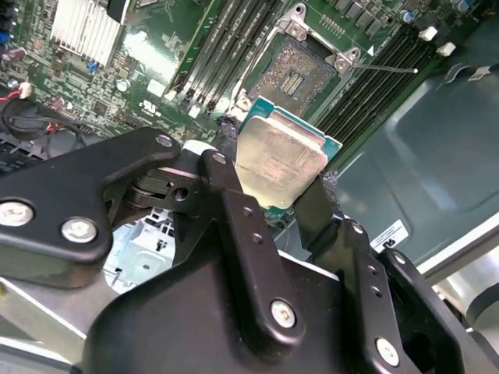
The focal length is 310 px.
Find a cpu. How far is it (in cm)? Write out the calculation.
Location: (281, 160)
Opposite edges: (237, 135), (312, 181)
Span in the image = sqrt((312 - 237)^2 + (181 - 135)^2) = 88 px
Real span: about 4.2 cm
Depth = focal length * real span / span in the image = 310 * 4.2 / 88 = 14.8 cm
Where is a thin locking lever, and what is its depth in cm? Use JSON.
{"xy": [382, 69], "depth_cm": 25.0}
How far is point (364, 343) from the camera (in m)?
0.066
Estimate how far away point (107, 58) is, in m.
0.247
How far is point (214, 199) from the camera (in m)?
0.091
